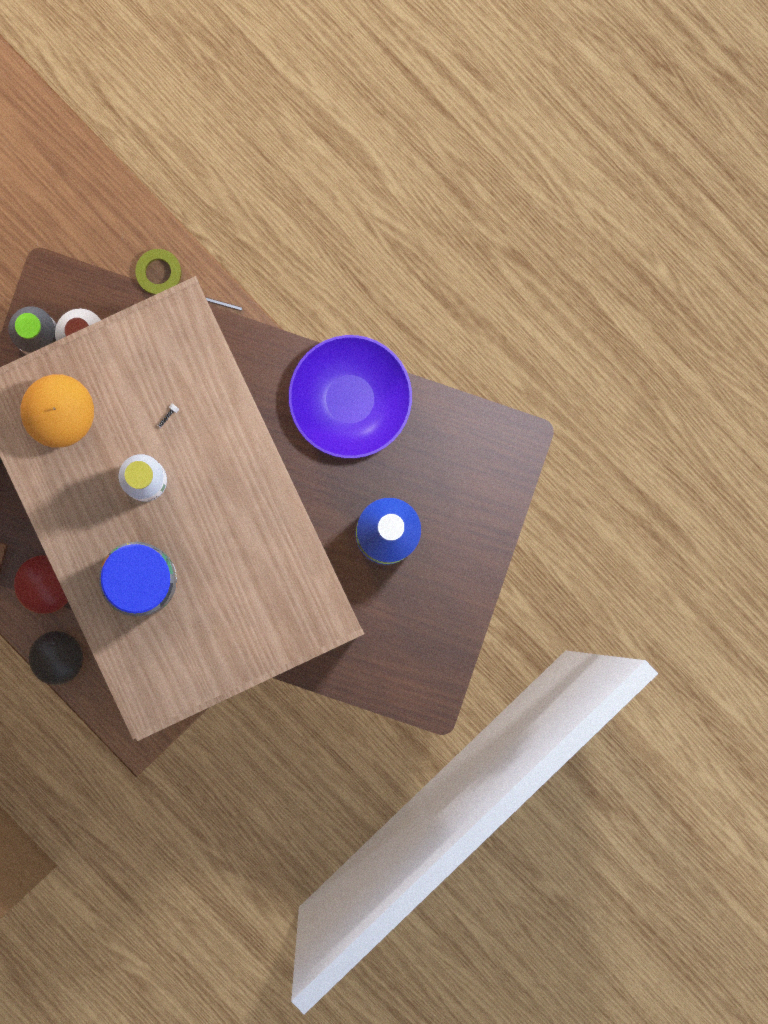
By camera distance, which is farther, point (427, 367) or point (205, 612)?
point (427, 367)

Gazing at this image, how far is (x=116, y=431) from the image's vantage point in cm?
372.4

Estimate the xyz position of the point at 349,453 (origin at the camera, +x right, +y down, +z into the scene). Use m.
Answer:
(-0.042, -0.072, 4.113)

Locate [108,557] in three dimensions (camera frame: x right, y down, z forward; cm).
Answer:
(-29.7, 4.9, 361.3)

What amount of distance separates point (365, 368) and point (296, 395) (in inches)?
3.77

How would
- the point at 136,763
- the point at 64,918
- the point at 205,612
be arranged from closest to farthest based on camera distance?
the point at 205,612 → the point at 136,763 → the point at 64,918

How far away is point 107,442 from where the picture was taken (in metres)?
3.724

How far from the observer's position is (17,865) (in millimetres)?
4472

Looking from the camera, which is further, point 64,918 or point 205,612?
point 64,918

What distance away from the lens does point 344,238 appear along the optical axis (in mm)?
4868

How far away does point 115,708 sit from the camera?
4139 mm

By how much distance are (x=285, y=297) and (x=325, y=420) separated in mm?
746

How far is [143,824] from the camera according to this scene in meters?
4.835

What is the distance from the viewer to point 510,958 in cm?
483.9

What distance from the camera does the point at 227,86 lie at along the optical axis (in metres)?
4.872

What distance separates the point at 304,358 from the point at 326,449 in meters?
0.115

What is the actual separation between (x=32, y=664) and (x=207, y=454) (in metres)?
0.498
